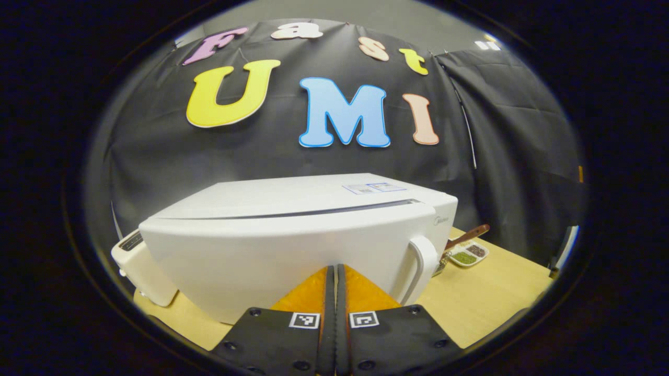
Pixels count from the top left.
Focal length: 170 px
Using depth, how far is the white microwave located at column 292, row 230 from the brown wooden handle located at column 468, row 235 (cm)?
approx. 36.7 centimetres
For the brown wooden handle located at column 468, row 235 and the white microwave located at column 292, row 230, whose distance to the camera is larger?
the brown wooden handle
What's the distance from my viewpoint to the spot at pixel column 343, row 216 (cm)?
approx. 14.6 centimetres
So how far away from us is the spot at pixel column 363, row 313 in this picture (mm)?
approx. 65 millimetres
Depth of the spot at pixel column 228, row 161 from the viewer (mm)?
approx. 439 millimetres
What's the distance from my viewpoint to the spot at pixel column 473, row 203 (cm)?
approx. 77.1 centimetres
